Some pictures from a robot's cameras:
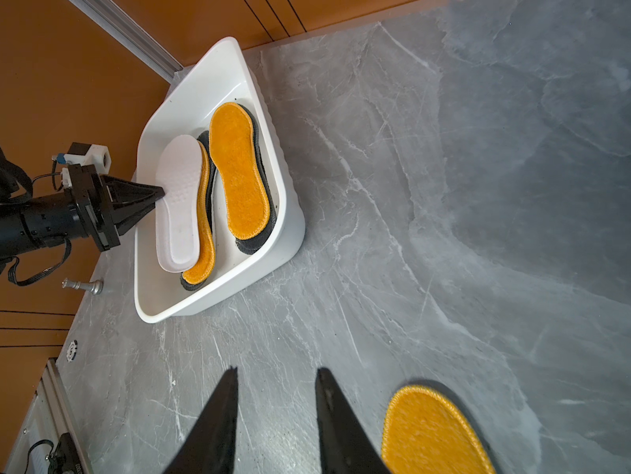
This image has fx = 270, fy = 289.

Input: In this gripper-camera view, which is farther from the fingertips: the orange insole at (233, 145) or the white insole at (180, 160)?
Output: the white insole
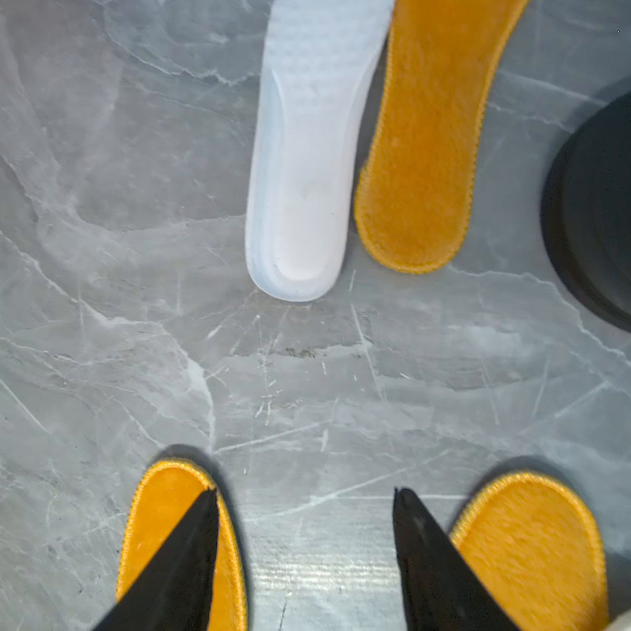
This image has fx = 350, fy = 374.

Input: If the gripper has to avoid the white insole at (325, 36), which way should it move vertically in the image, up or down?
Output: down
